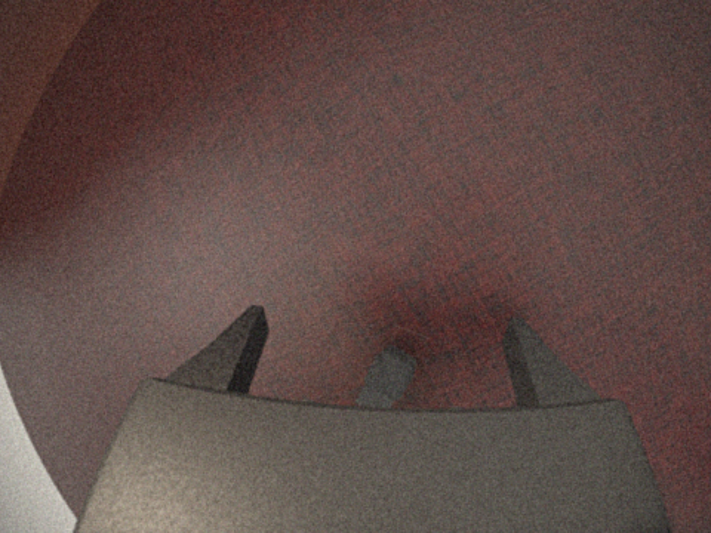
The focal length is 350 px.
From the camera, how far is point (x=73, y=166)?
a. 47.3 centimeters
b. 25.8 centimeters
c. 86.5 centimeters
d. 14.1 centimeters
b.
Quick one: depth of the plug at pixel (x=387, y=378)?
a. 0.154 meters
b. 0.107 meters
a.
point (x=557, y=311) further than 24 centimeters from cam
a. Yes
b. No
b.
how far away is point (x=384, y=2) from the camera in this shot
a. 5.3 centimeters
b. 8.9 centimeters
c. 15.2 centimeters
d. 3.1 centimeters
c.
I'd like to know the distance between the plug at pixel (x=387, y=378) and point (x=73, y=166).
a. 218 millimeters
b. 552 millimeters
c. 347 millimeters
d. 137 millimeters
c.
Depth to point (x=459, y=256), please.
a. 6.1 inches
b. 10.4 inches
a.
